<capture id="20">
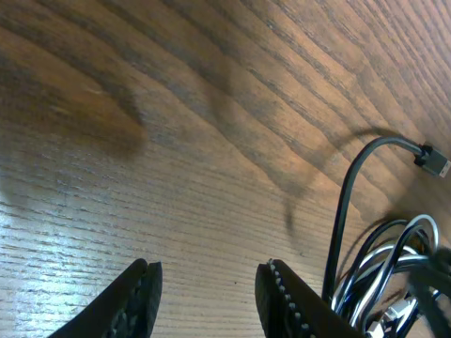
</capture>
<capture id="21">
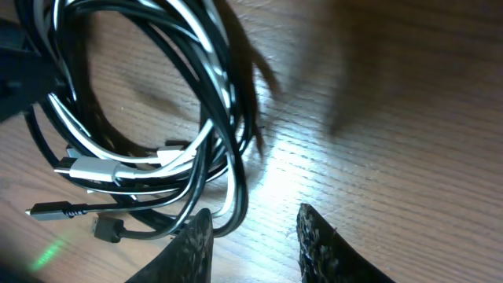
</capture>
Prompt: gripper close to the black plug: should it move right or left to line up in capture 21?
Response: left

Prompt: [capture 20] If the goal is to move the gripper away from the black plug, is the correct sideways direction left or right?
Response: left

